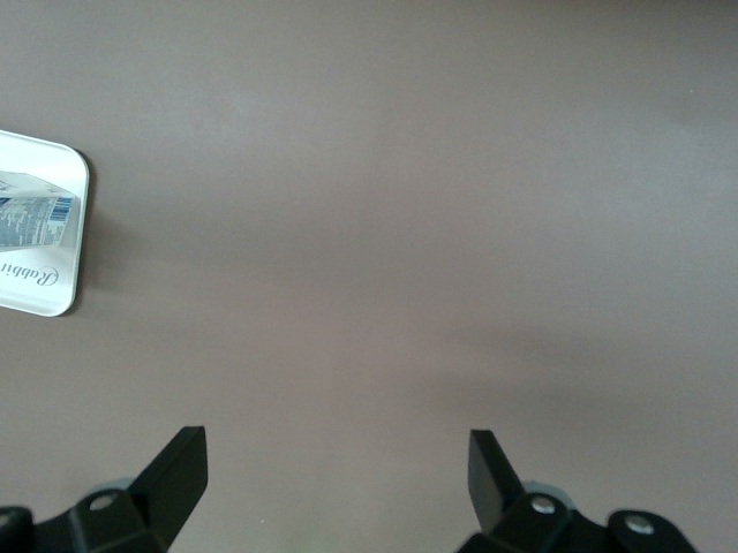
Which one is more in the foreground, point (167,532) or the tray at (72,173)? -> Point (167,532).
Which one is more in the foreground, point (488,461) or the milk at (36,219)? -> Point (488,461).
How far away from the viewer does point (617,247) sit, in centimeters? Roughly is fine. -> About 55 cm.
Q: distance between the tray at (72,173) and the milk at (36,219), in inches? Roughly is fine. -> About 3 in.
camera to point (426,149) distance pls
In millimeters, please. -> About 536 mm.
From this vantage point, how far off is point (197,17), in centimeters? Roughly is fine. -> About 52 cm.
